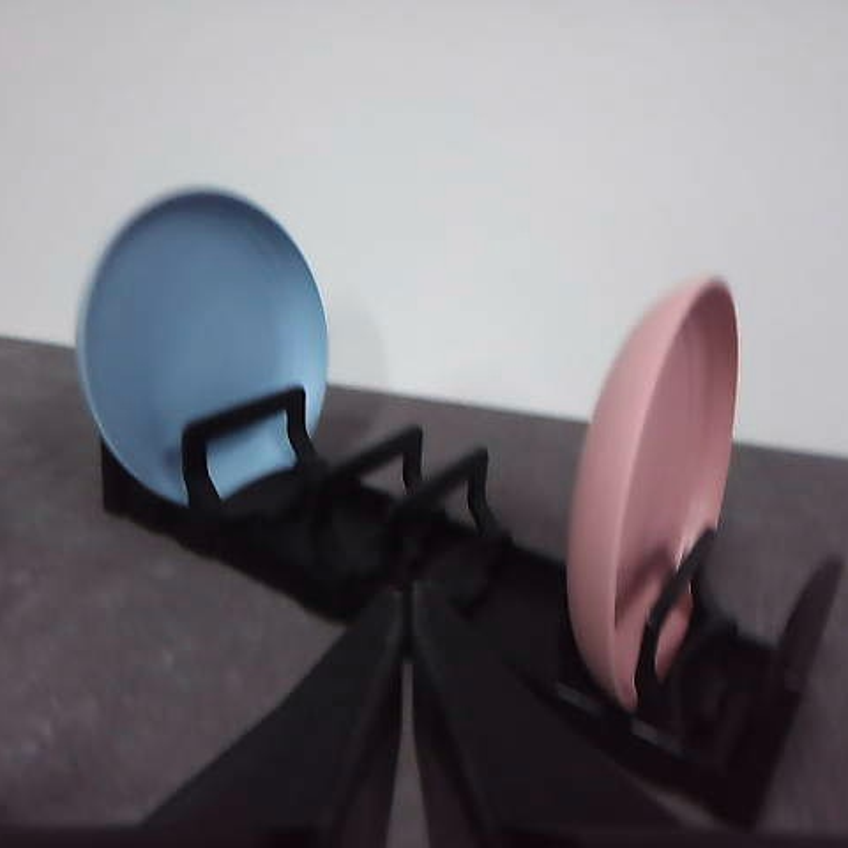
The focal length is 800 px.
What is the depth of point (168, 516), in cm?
48.7
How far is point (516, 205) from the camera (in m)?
0.696
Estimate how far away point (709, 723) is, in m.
0.371
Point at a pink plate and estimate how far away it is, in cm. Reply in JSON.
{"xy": [654, 486], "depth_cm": 41.5}
